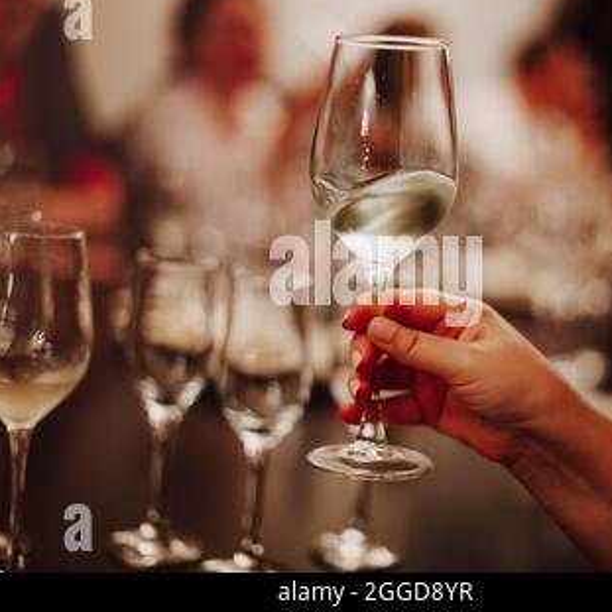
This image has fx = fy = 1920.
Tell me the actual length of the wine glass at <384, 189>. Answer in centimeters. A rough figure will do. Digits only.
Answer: 21
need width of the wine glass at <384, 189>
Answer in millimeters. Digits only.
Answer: 68
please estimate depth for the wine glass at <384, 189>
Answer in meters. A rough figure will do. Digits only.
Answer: 0.92
